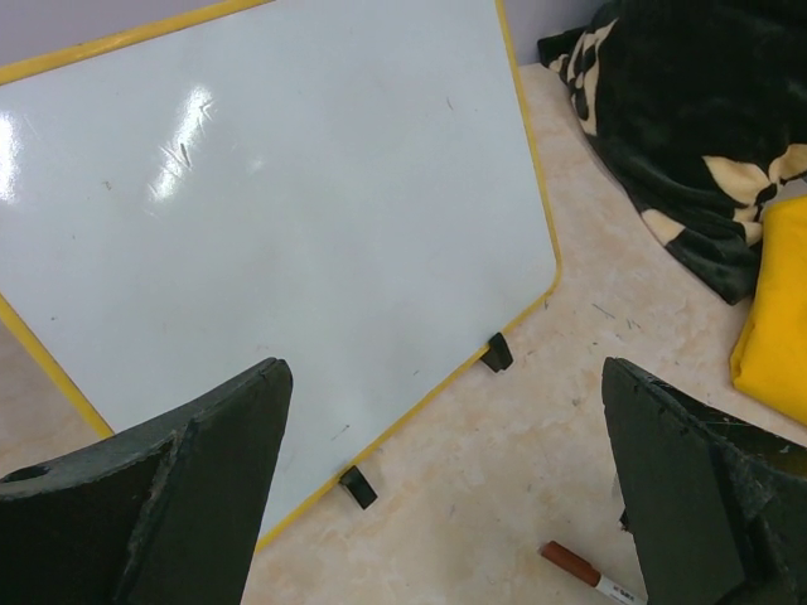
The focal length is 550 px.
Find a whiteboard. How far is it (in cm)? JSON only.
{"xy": [240, 194], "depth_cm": 28.8}
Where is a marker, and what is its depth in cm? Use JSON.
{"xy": [555, 553], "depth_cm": 37.3}
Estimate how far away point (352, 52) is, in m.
0.31
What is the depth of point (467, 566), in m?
0.37
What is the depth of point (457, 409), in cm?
43.3
